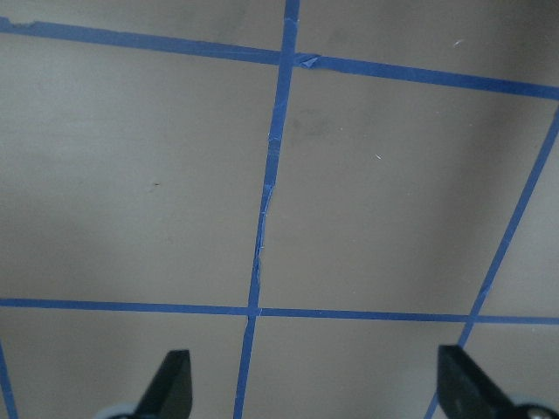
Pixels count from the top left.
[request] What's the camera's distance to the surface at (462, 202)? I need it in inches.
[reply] 14.4 in
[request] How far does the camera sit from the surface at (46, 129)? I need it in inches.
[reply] 11.8 in
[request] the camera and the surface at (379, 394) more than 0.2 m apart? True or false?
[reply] True
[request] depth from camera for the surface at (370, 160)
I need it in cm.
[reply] 33.8 cm
